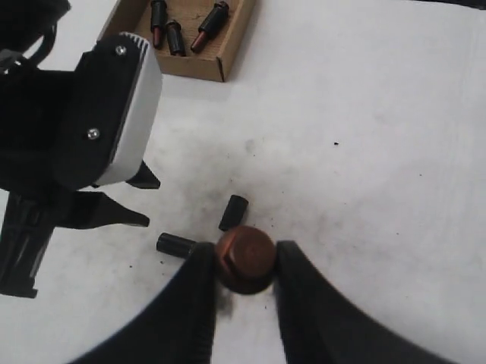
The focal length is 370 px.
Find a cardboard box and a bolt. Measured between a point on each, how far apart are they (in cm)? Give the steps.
Cardboard box: pixel (194, 64), depth ~ 40.7 cm
Bolt: pixel (244, 260), depth ~ 10.5 cm
Difference in the image plane ~ 14.8 cm
Depth difference = 40.7 - 10.5 = 30.2 cm
Straight-line distance = sqrt(difference in the image plane**2 + depth difference**2) = sqrt(14.8**2 + 30.2**2) = 33.6 cm
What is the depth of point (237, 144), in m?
0.388
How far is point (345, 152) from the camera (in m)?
0.366
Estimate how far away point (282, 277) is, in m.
0.102
